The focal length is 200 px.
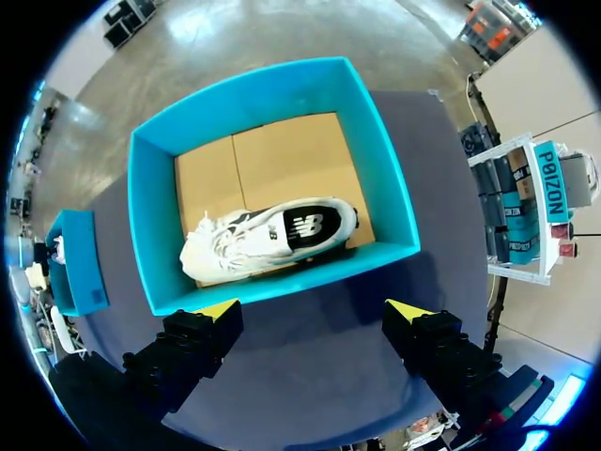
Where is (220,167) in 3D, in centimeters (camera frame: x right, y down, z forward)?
(-17.8, -12.1, 33.4)

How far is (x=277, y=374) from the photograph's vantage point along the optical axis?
33.9 cm

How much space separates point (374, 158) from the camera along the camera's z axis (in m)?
0.257

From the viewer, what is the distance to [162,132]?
0.238m

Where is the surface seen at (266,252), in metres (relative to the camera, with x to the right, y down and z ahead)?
(-0.058, 0.026, 0.234)

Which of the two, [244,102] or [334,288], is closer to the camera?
[244,102]

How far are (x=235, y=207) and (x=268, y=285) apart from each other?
0.571ft

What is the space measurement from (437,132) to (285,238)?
0.430 meters

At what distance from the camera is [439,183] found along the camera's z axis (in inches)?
14.14

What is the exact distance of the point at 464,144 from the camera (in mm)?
1021

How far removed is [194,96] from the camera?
201mm

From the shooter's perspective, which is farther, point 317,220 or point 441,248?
point 441,248

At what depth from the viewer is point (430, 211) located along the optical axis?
1.170ft

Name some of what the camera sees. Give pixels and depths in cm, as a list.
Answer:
- white shoe (273, 241): 23.3 cm

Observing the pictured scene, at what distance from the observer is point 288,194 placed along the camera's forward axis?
0.341 metres

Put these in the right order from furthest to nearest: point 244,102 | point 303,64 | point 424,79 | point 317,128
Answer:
point 424,79 > point 317,128 > point 244,102 > point 303,64

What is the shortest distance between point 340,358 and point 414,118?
1.808 ft

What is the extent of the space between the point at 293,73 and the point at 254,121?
0.128 meters
